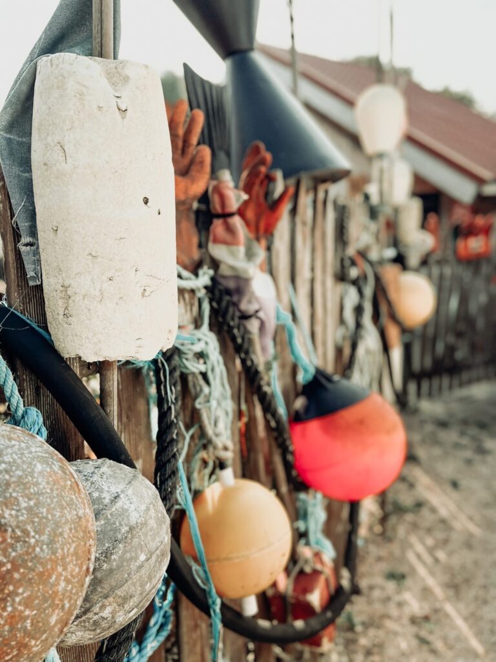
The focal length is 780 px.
Give the true size of the white float at x=105, y=207 along its longest axis. Measure in cm. 31.0 centimetres.
What's the minimum gripper opening that fits around the white float at x=105, y=207? Measure in cm. 14.3 centimetres.
From where the camera stands, is the white float at x=105, y=207 or the braided rope at x=253, y=373 closer? The white float.
Can you see whether the blue rope at x=302, y=326 or the hanging glove at x=188, y=177 is farther from the camera? The blue rope.
Please, the length of the hanging glove at x=188, y=177? Measure in cm. 23.1 centimetres.
